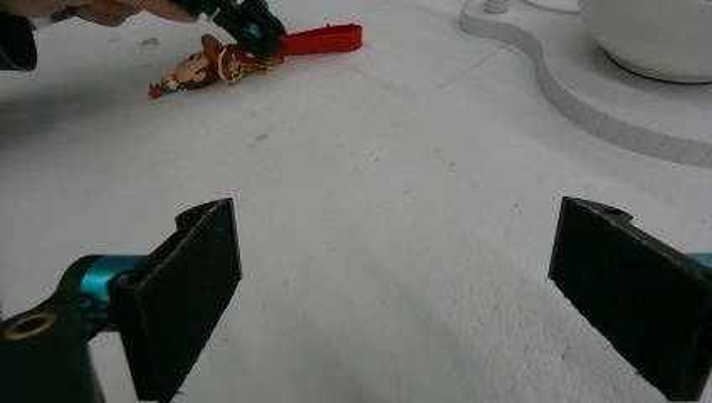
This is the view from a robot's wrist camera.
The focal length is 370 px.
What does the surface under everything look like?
White, slightly textured, with small marks
distance from camera to the spot at pixel <397, 187>?
8.0 inches
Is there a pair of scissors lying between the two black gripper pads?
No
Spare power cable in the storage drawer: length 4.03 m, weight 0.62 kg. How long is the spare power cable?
4.03 m
I'd like the distance from the camera to the spot at pixel <420, 26>.
13.1 inches
Is the white curved base plate near <573, 79> less than 6.9 inches away from where the picture was taken?
nope
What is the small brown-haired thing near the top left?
A figurine keychain
How far back from the lens is the white bowl near <655, 37>?
7.5 inches
